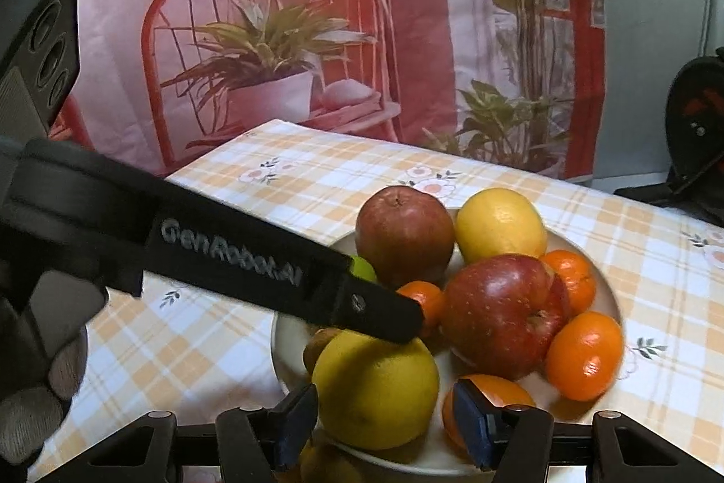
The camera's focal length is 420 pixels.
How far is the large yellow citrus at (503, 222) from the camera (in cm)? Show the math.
True size ≈ 5.3 cm
Endpoints: (455, 228), (541, 219)
Size in pixels = √((541 − 455)² + (228 − 219)²) = 86 px
Distance from the camera = focal length × true size / size in pixels = 420 × 5.3 / 86 = 25.9 cm
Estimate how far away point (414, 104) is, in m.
0.71
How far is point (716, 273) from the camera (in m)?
0.25
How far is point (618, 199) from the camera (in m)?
0.34
